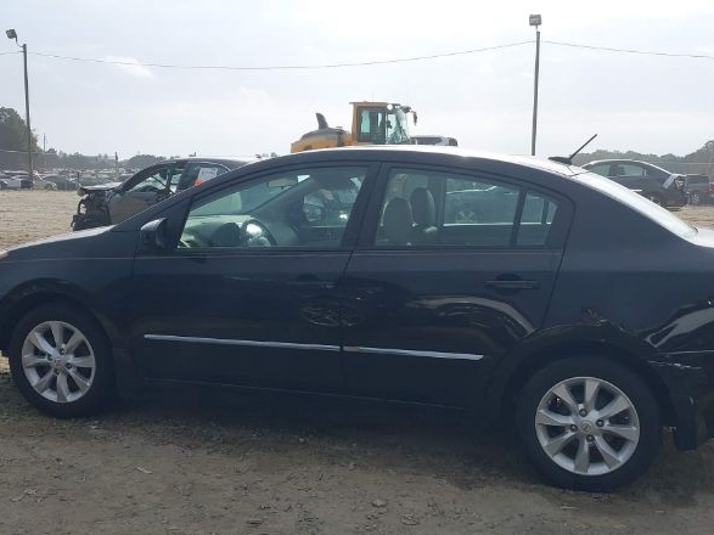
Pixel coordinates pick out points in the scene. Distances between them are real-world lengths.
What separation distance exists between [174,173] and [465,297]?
1020cm

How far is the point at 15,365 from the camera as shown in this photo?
527 centimetres

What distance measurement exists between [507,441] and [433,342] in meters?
0.95

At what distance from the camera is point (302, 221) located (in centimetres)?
474

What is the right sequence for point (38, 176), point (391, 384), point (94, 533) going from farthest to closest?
point (38, 176), point (391, 384), point (94, 533)

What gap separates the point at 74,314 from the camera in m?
5.12

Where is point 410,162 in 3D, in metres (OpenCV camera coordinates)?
(0.29, -0.57, 4.56)

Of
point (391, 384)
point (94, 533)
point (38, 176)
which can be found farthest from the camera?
point (38, 176)

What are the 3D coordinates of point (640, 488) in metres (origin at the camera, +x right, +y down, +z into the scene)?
(1.44, 1.12, 4.19)

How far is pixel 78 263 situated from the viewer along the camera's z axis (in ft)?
16.8

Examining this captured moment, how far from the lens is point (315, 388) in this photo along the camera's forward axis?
4.63 metres

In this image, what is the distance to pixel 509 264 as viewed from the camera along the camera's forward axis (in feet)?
13.8

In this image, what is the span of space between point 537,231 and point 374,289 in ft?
2.96

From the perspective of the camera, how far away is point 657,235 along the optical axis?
13.6 feet

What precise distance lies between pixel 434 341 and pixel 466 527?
961 millimetres

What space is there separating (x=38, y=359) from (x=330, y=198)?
2.08 metres

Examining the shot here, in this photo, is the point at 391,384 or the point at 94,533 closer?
the point at 94,533

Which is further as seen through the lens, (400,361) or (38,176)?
(38,176)

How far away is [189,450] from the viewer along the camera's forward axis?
4.73 metres

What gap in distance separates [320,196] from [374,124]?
699 inches

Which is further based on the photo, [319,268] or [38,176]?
[38,176]

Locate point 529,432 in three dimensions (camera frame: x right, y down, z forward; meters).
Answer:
(0.87, 0.83, 4.16)

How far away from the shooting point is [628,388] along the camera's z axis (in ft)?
13.2
